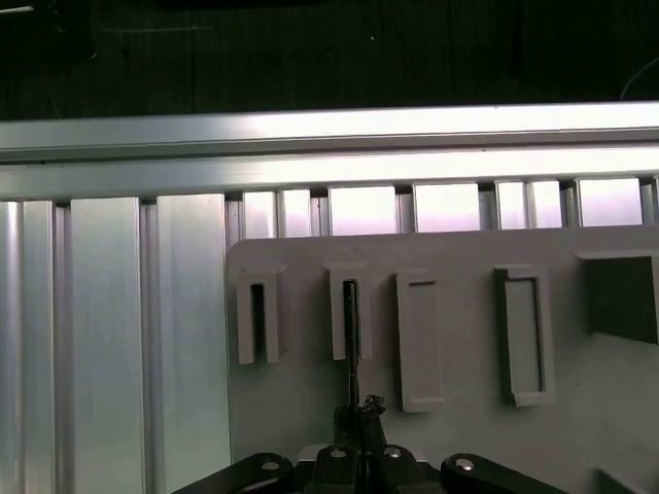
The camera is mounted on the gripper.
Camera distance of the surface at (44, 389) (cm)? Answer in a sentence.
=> The surface at (44, 389) appears at a camera distance of 18.1 cm.
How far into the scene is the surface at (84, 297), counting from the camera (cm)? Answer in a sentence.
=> From the lens, the surface at (84, 297) is about 18.4 cm away.
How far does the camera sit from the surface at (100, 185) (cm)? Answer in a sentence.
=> The surface at (100, 185) has a depth from the camera of 18.7 cm.
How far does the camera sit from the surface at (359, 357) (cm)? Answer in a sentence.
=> The image puts the surface at (359, 357) at a depth of 16.9 cm.
